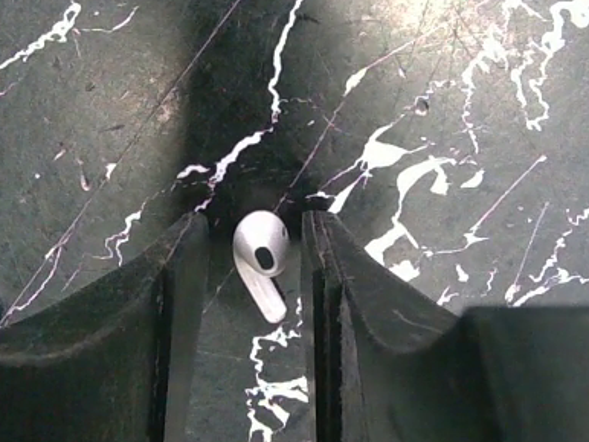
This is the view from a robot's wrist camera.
<question>Is the white earbud seen at (x=261, y=258) positioned less than 20 mm from the arm's fingertips? Yes or no?</question>
<answer>Yes.</answer>
